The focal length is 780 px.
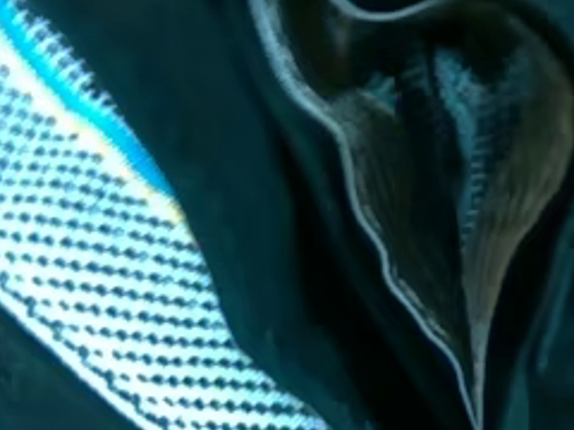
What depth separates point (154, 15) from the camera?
0.791 ft

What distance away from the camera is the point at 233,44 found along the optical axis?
24.5cm

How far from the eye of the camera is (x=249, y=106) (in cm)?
24.2

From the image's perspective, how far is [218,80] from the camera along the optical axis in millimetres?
241

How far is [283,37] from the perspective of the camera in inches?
9.52

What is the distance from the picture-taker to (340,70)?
0.243m
